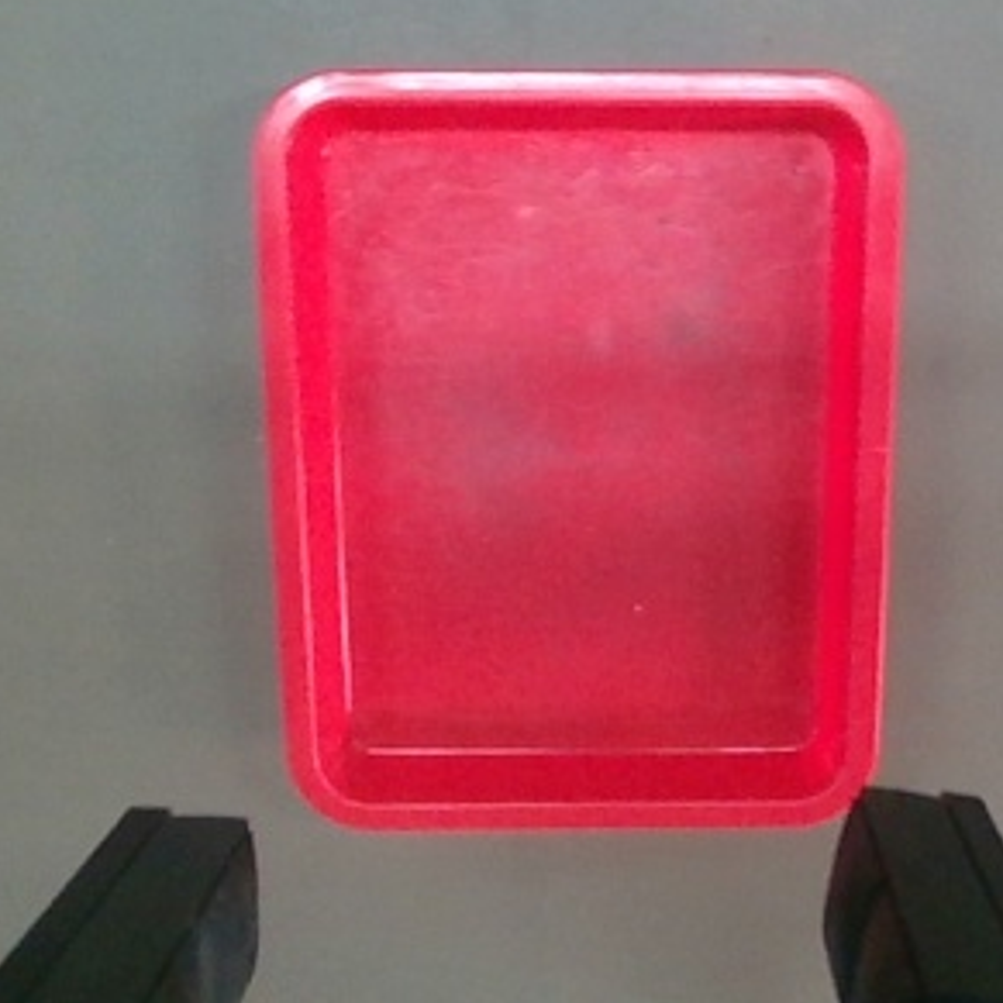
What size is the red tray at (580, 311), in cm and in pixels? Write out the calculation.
Actual size ≈ 32.9 cm
Edges: (579, 77), (579, 825)
Size in pixels = 825 − 77 = 748 px
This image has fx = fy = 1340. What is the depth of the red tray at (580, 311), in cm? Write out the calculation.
Depth = focal length × actual size / size in pixels = 1340 × 32.9 / 748 = 58.9 cm
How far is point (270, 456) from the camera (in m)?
0.568
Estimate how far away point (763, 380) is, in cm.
59.0
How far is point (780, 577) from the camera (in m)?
0.608
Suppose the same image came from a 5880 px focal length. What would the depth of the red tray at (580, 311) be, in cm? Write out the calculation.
Depth = focal length × actual size / size in pixels = 5880 × 32.9 / 748 = 258.6 cm
